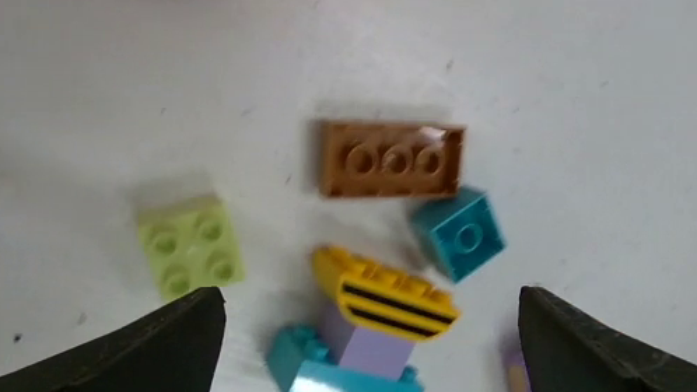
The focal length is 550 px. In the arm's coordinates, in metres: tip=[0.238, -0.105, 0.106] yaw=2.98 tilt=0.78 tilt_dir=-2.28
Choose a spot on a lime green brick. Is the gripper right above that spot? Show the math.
Lime green brick: pixel (186, 238)
Where the gripper would land: (275, 231)
Gap right in the image ≈ -0.037 m
Gap up in the image ≈ 0.005 m
Image right, in the arm's axes = (cos(yaw), sin(yaw)) = (cos(2.98), sin(2.98)) = (-0.987, 0.161)
Image up, in the arm's axes = (-sin(yaw), cos(yaw)) = (-0.161, -0.987)
Move = gap right × image right + gap up × image up = -0.037 × (-0.987, 0.161) + 0.005 × (-0.161, -0.987) = (0.036, -0.011) m
New position = tip + move = (0.238, -0.105) + (0.036, -0.011) = (0.274, -0.116) m
Length of the move = √(0.036² + (-0.011)²) = 0.038 m
Lined up (within 0.02 m)? 0.038 ≥ 0.02, so no
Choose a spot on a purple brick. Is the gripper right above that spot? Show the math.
Purple brick: pixel (358, 349)
Where the gripper would land: (275, 231)
Gap right in the image ≈ 0.024 m
Gap up in the image ≈ -0.047 m
Image right, in the arm's axes = (cos(yaw), sin(yaw)) = (cos(2.98), sin(2.98)) = (-0.987, 0.161)
Image up, in the arm's axes = (-sin(yaw), cos(yaw)) = (-0.161, -0.987)
Move = gap right × image right + gap up × image up = 0.024 × (-0.987, 0.161) + (-0.047) × (-0.161, -0.987) = (-0.016, 0.050) m
New position = tip + move = (0.238, -0.105) + (-0.016, 0.050) = (0.222, -0.055) m
Length of the move = √((-0.016)² + 0.050²) = 0.052 m
Lined up (within 0.02 m)? 0.052 ≥ 0.02, so no
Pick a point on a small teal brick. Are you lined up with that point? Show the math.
Small teal brick: pixel (305, 371)
Where the gripper would land: (275, 231)
Gap right in the image ≈ 0.001 m
Gap up in the image ≈ -0.051 m
Image right, in the arm's axes = (cos(yaw), sin(yaw)) = (cos(2.98), sin(2.98)) = (-0.987, 0.161)
Image up, in the arm's axes = (-sin(yaw), cos(yaw)) = (-0.161, -0.987)
Move = gap right × image right + gap up × image up = 0.001 × (-0.987, 0.161) + (-0.051) × (-0.161, -0.987) = (0.007, 0.050) m
New position = tip + move = (0.238, -0.105) + (0.007, 0.050) = (0.245, -0.055) m
Length of the move = √(0.007² + 0.050²) = 0.050 m
Lined up (within 0.02 m)? 0.050 ≥ 0.02, so no
